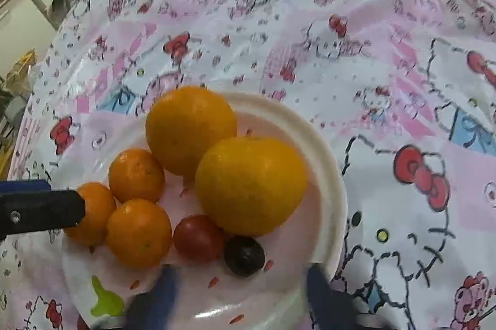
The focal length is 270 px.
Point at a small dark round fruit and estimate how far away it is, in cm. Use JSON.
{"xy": [243, 254], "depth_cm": 15.2}
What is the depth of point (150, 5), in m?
0.314
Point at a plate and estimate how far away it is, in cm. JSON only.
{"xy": [225, 318], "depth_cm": 14.5}
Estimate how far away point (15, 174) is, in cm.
25.3
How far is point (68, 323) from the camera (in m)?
0.172
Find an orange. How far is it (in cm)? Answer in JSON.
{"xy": [250, 181], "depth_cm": 13.2}
